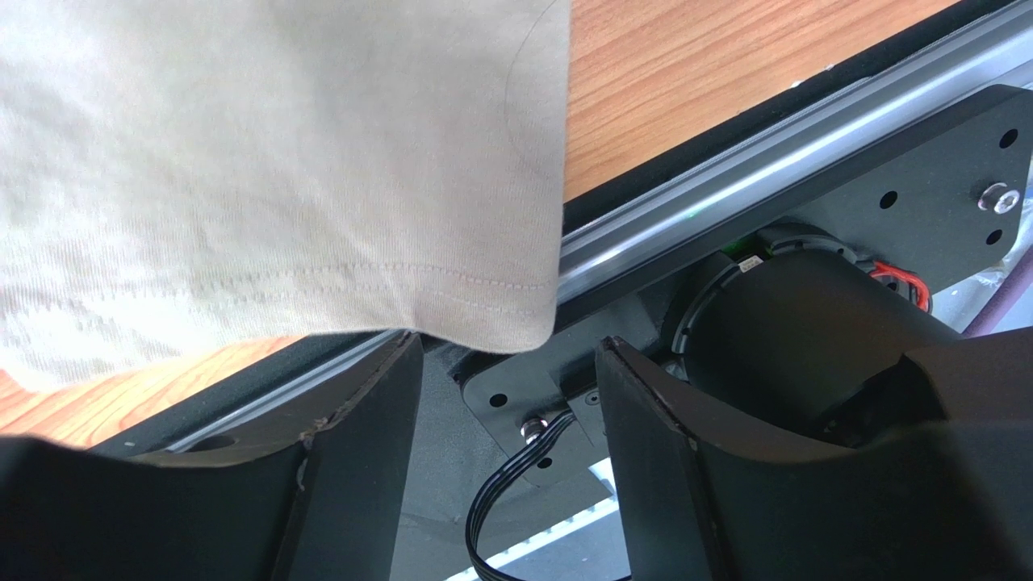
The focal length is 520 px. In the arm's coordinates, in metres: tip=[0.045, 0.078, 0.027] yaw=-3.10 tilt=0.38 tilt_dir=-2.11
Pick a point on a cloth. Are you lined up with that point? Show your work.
Cloth: pixel (281, 158)
Where the gripper would land: (495, 313)
Offset right in the picture ≈ -0.052 m
Offset up in the picture ≈ 0.055 m
Picture right, in the arm's axes = (cos(yaw), sin(yaw)) = (cos(-3.10), sin(-3.10)) = (-0.999, -0.042)
Picture up, in the arm's axes = (-sin(yaw), cos(yaw)) = (0.042, -0.999)
Move = offset right * picture right + offset up * picture up = -0.052 * (-0.999, -0.042) + 0.055 * (0.042, -0.999) = (0.054, -0.053) m
Goal = tip + move = (0.045, 0.078) + (0.054, -0.053) = (0.099, 0.025) m
Length of the move = sqrt(0.054^2 + (-0.053)^2) = 0.076 m
Lined up (within 0.02 m)? 0.076 >= 0.02, so no
